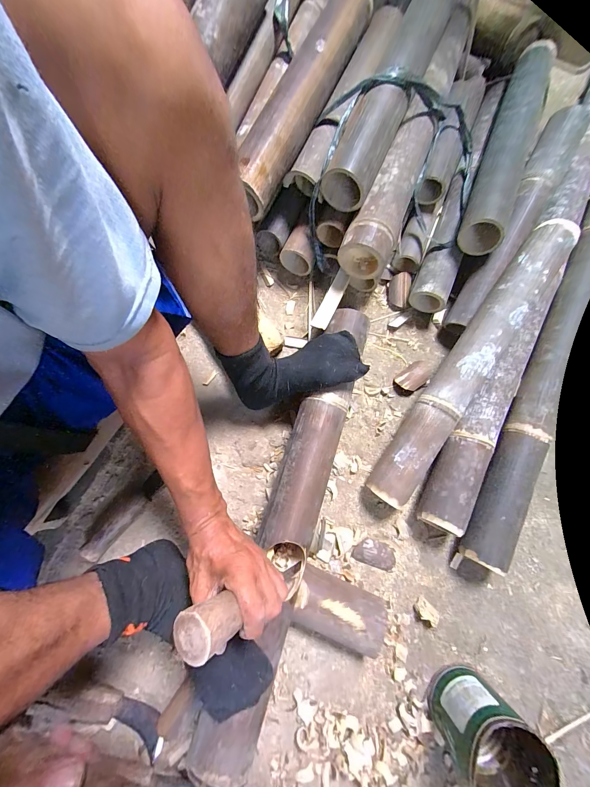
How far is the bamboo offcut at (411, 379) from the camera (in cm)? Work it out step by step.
Edges: (399, 389), (431, 363)
Physical size ≈ 8.0 cm
Size in pixels = √((431 - 399)² + (389 - 363)²) = 41 px
Focal length ≈ 300 px
Distance from the camera = focal length × physical size / size in pixels = 300 × 8.0 / 41 = 58.5 cm
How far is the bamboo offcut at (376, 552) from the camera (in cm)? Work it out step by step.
Edges: (352, 548), (395, 563)
Physical size ≈ 7.6 cm
Size in pixels = √((395 - 352)² + (563 - 548)²) = 46 px
Distance from the camera = focal length × physical size / size in pixels = 300 × 7.6 / 46 = 49.6 cm
